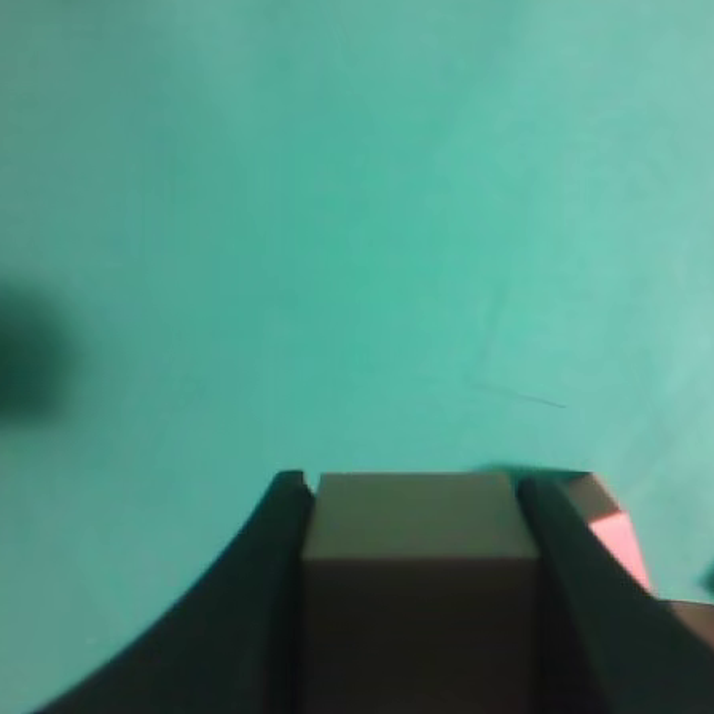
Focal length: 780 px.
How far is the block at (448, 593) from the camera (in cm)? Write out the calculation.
Actual span ≈ 2.7 cm
Opposite edges: (303, 593), (536, 593)
Span in pixels = 536 - 303 = 233 px
Distance = focal length * actual span / span in pixels = 780 * 2.7 / 233 = 9.0 cm
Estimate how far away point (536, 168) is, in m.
0.217
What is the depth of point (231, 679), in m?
0.069
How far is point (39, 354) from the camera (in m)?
0.222
